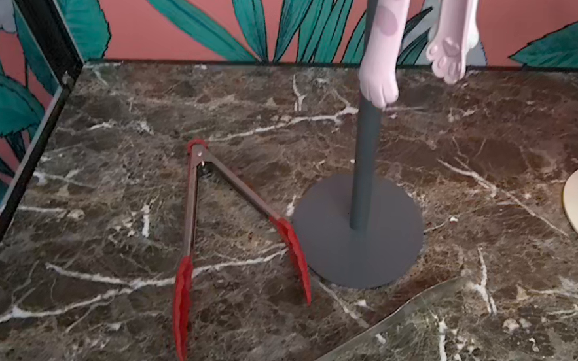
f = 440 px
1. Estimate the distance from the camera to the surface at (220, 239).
Depth: 471 mm.
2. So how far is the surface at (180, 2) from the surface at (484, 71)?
approx 435 mm
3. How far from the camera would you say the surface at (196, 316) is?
I'd estimate 420 mm.
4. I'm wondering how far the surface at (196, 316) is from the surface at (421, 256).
Just about 226 mm.
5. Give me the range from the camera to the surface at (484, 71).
Somewhere near 624 mm.
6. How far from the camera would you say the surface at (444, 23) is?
The depth is 259 mm.
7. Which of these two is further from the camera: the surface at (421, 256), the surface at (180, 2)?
The farther one is the surface at (180, 2).
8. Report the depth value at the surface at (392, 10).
It's roughly 226 mm from the lens.
